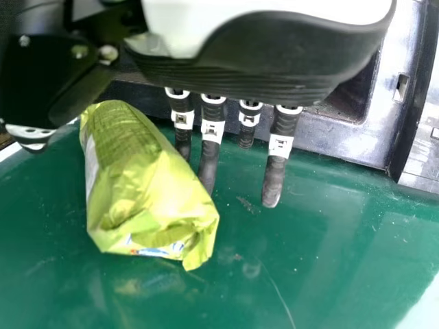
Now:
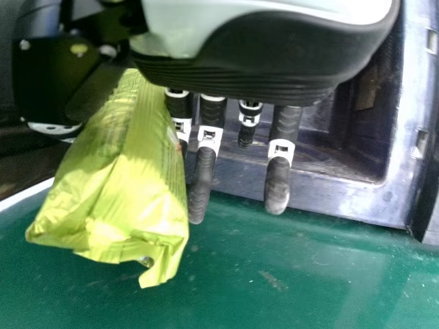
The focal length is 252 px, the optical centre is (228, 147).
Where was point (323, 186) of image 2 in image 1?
[304, 123]
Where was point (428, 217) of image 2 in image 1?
[404, 159]
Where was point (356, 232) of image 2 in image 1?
[336, 168]
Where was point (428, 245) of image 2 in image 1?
[403, 186]
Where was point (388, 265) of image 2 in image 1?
[362, 201]
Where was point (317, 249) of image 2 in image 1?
[295, 181]
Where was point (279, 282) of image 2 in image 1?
[253, 206]
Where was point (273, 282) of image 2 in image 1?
[248, 206]
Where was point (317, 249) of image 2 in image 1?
[294, 180]
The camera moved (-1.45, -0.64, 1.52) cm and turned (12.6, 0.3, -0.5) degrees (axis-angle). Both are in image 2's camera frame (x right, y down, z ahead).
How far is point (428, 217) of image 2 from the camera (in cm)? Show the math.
In image 1: (404, 159)
Lens distortion: too large to triangulate
Depth: about 15.5 cm
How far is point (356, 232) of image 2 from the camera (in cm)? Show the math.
In image 1: (336, 168)
Lens distortion: too large to triangulate
Depth: about 19.6 cm
